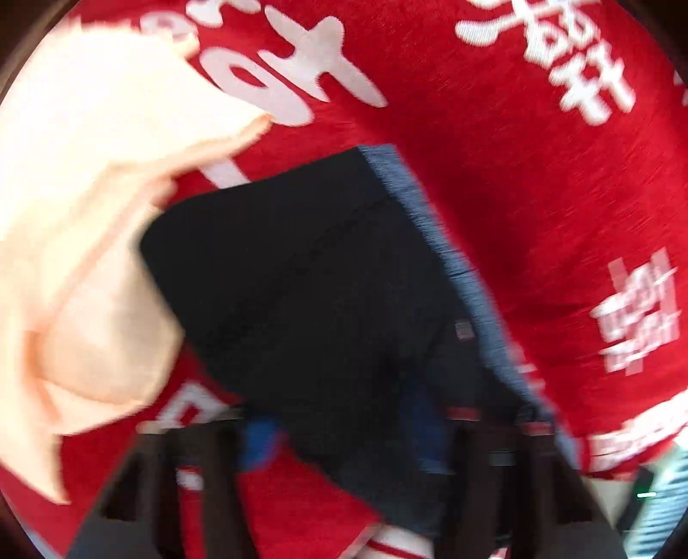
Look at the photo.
**What's the straight distance from the point at 546,295 over to the point at 451,158? Measure in cm.**
14.1 centimetres

**How far does the point at 506,201 lie from the point of view of this shot? Measure in cm.**
15.8 centimetres

**which is nearer, the point at 530,154 or the point at 546,295**
the point at 530,154

**Estimate the distance from the camera to the point at 496,122. Measure in cm.**
12.4 centimetres

**From the camera's point of view, is the point at 455,94 or the point at 528,368 farther away?**
the point at 528,368

**Has the point at 451,158 got more than 8 centimetres of space between it and the camera?**
yes

